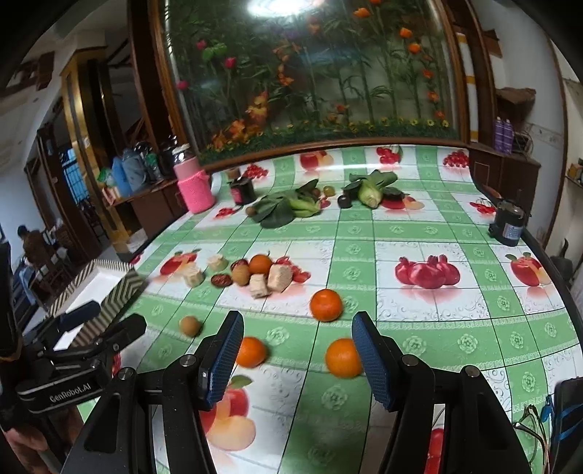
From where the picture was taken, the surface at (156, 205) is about 1380 millimetres away.
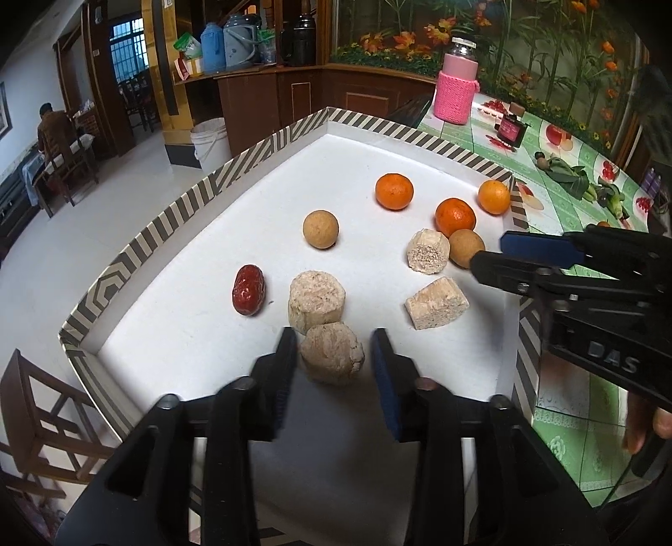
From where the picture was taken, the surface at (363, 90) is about 1077 millimetres away.
